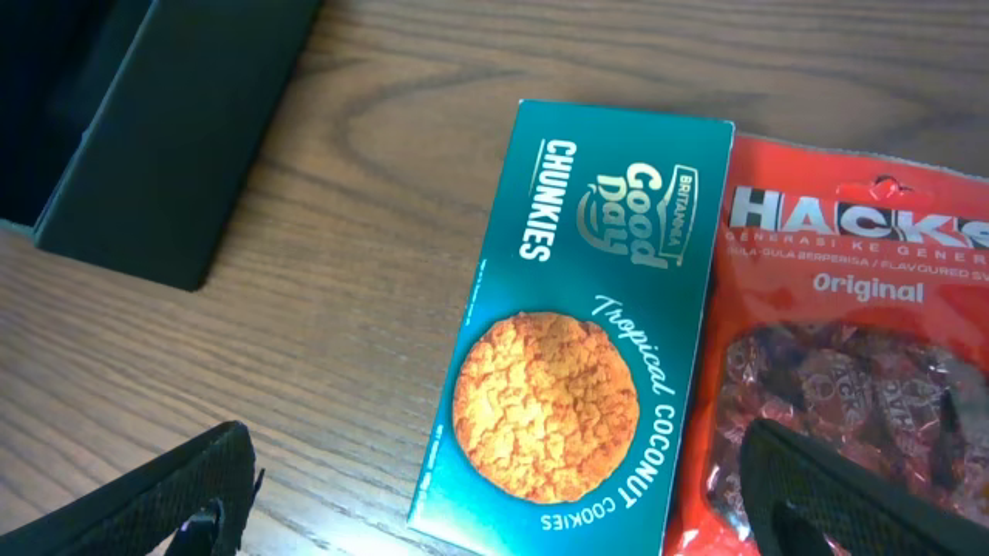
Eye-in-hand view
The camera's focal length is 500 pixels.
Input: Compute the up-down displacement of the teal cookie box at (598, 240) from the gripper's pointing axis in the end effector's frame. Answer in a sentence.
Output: From the hand camera's perspective, the teal cookie box at (598, 240) is offset from the gripper centerline by 0.010 meters up.
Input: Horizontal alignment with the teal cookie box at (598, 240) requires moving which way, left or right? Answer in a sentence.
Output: To reach the teal cookie box at (598, 240), the hand has to go right.
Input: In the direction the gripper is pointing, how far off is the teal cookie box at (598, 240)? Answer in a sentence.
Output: In the pointing direction, the distance still to close between the jaws and the teal cookie box at (598, 240) is 0.092 meters.
